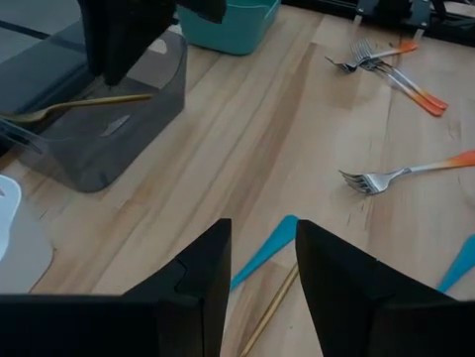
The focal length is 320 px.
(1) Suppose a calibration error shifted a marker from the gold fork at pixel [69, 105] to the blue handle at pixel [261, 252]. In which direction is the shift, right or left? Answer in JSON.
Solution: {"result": "right"}
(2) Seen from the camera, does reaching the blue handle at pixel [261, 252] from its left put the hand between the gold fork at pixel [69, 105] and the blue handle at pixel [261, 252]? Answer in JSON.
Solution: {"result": "yes"}
